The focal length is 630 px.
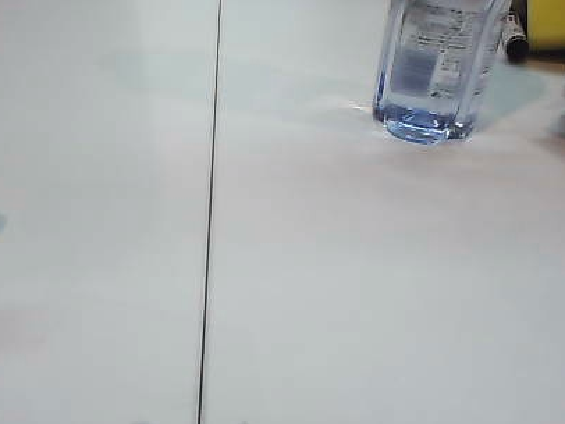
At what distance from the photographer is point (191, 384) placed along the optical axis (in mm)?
236

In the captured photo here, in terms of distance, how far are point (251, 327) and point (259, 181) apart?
0.099m

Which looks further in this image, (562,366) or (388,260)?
(388,260)

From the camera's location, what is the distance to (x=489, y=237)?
0.313 meters

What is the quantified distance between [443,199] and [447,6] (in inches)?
3.93

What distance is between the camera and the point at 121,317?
0.257m

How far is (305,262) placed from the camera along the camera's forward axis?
29.0 centimetres

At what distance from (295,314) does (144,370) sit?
0.066 metres

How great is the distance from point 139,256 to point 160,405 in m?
0.078

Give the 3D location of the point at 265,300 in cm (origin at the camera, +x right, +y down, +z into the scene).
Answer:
(-0.7, 3.8, 27.0)

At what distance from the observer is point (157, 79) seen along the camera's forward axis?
41.1 centimetres

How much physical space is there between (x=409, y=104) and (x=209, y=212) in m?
0.138

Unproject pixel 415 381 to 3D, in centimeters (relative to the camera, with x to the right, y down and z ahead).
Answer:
(5.0, 6.4, 24.5)

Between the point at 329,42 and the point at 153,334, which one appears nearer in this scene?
the point at 153,334

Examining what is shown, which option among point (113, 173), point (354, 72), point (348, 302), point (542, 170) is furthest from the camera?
point (354, 72)

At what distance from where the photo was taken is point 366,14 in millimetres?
515

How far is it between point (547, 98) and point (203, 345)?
30.1 cm

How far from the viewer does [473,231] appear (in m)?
0.315

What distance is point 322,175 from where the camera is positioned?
0.343 meters

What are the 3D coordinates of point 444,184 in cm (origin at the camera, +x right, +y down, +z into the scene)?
(8.7, -1.5, 34.4)

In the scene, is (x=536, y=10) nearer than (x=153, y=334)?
No

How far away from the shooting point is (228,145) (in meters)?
0.359

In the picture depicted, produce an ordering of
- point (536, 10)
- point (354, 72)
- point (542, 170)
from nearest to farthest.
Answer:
point (542, 170)
point (354, 72)
point (536, 10)
